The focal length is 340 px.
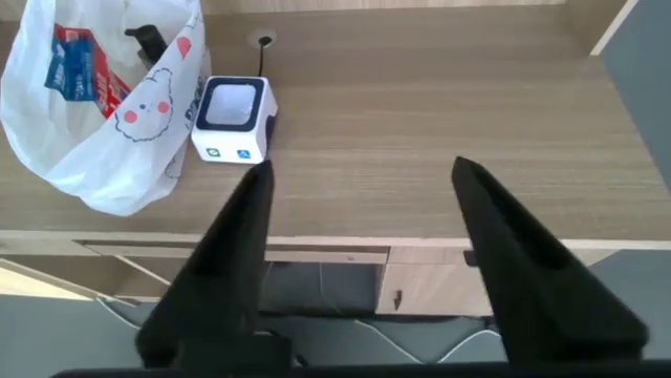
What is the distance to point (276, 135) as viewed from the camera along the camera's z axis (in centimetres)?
51.8

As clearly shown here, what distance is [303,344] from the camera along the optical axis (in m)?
1.02

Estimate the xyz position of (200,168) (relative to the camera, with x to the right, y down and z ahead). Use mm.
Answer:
(-194, -28, 492)

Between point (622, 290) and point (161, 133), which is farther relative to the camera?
point (622, 290)

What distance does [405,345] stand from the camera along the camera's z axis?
1.03m

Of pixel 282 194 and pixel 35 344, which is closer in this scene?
pixel 282 194

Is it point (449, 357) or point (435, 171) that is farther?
point (449, 357)

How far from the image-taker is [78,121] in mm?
409

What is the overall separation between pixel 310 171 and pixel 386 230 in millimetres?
134

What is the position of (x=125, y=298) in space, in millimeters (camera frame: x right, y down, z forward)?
(-653, 344, 1054)

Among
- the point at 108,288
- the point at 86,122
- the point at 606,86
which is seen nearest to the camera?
the point at 86,122

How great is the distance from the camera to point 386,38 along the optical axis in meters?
0.63

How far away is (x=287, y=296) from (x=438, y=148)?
2.504 feet

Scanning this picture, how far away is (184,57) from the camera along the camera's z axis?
464mm

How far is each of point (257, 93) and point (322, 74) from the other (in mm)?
147

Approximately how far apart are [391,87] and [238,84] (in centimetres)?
24.3

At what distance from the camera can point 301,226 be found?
0.44m

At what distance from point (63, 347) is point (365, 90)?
1.18 m

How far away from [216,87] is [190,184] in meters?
0.14

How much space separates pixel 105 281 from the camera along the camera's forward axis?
972mm

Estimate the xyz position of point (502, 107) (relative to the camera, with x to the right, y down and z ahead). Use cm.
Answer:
(26.2, -12.6, 53.4)

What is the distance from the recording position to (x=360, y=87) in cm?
56.5

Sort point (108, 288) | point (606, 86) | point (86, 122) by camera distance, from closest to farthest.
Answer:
point (86, 122), point (606, 86), point (108, 288)
